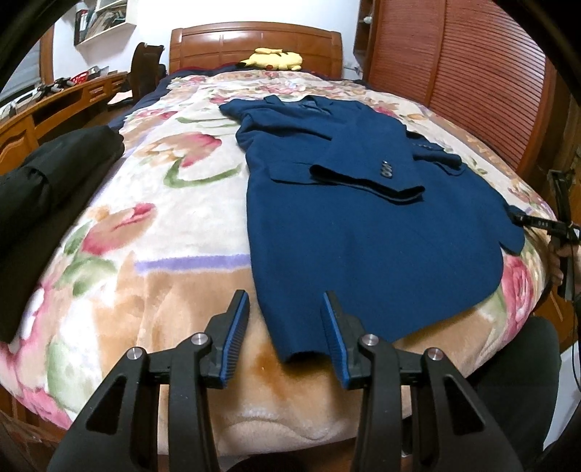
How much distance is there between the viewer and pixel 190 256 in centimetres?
15.0

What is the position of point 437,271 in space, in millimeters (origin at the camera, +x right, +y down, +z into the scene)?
(117, 21, 142)

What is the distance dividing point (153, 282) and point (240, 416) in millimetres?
97

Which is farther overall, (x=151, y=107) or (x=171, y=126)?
(x=151, y=107)

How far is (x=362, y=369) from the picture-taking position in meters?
0.064

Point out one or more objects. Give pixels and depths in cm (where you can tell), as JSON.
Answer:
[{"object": "yellow plush toy", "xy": [276, 60], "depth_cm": 123.7}, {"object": "wooden headboard", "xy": [252, 44]}, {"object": "flowered blanket", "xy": [163, 218], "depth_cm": 18.4}, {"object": "navy blue suit jacket", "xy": [356, 218], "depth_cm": 18.5}, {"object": "slatted wooden wardrobe", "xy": [454, 65]}]

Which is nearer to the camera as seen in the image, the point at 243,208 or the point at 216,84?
the point at 243,208

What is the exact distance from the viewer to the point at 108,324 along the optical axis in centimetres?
9.9

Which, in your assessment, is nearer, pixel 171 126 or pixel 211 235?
pixel 211 235

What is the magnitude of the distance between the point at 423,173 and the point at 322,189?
0.674ft

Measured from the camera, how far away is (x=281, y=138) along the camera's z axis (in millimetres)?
325

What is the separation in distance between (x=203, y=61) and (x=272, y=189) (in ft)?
5.964

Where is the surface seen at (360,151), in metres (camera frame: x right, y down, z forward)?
(0.106, -0.128, 0.281)

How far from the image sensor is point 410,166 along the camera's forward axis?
27.0 centimetres

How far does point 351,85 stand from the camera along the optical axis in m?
1.275

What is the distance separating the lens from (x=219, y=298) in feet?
0.417

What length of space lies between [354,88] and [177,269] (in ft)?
5.041

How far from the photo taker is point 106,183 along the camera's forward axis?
234 millimetres
